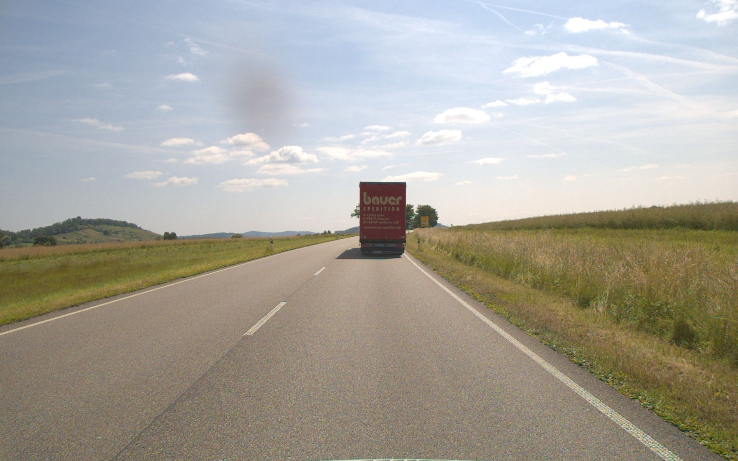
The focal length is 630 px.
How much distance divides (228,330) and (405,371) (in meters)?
3.68

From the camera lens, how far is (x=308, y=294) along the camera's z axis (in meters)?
15.0

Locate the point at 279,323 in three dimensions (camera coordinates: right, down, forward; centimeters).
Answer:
(-148, 146, 1041)

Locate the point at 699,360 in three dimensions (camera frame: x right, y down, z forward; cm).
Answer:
(394, 148, 746)

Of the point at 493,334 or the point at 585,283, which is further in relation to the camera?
the point at 585,283

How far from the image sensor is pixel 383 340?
28.4ft

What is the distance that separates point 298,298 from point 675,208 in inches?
892

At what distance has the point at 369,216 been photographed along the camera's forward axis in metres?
33.6

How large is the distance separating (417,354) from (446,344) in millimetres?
827

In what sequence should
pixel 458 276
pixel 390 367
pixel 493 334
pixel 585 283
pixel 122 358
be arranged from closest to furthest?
pixel 390 367
pixel 122 358
pixel 493 334
pixel 585 283
pixel 458 276

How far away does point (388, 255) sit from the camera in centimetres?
3371

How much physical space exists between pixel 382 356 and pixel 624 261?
859 cm

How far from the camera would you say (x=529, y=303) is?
489 inches

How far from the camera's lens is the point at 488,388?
6.06 meters

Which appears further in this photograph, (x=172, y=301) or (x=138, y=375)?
(x=172, y=301)

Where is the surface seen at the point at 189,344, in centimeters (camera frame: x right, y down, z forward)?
(-242, 147, 850)

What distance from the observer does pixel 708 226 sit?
86.7 feet

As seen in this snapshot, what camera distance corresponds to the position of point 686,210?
92.1 feet

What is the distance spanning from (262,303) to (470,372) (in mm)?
7058

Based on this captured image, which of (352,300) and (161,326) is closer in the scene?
(161,326)

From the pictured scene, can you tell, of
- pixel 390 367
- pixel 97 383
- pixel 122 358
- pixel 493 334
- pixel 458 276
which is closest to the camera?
pixel 97 383

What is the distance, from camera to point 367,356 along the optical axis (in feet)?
25.2

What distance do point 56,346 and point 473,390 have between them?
5.80 metres
